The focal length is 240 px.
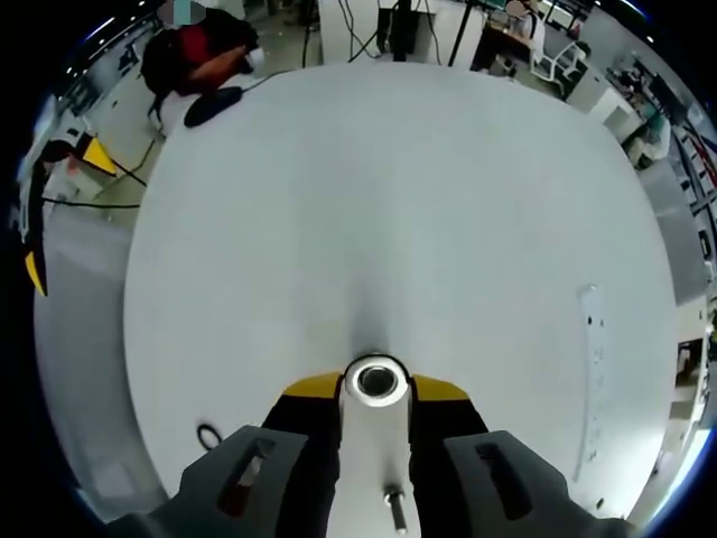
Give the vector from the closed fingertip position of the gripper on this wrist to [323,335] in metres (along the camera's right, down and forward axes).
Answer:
(-0.039, -0.013, 0.059)

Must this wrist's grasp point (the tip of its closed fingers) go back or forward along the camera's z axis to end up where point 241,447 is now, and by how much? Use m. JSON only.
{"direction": "back", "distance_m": 0.078}

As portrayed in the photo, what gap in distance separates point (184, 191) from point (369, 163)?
0.756 feet

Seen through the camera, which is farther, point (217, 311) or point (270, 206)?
point (270, 206)

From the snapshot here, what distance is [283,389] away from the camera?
17.2 centimetres

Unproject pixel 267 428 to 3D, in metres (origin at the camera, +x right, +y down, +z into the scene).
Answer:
(-0.032, 0.049, 0.059)

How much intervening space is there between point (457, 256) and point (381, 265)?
2.76 inches

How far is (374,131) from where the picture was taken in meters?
0.240

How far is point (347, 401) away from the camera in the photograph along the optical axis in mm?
170

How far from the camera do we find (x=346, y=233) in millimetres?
206

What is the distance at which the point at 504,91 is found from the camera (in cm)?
29.5

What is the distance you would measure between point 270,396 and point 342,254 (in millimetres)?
136

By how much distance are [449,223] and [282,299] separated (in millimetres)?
165

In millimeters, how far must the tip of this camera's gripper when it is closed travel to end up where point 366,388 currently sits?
11

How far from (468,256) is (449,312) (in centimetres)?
5.5

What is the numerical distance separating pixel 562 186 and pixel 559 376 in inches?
9.98

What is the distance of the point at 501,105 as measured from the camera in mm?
276

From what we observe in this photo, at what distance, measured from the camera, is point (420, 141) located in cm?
23.8

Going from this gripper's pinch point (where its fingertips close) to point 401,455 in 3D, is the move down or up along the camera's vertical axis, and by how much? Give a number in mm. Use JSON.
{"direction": "down", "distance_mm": 92}

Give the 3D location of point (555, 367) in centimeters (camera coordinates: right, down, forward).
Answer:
(19.7, 9.7, 17.7)

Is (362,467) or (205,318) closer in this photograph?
(362,467)

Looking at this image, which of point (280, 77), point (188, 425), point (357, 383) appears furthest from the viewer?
point (280, 77)

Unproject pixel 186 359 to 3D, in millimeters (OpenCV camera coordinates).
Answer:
(-176, 83, 172)

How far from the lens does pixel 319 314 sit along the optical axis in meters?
0.188

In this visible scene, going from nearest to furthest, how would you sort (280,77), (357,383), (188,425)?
(357,383)
(188,425)
(280,77)

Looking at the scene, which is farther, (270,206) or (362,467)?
(270,206)

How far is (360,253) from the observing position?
0.202 meters
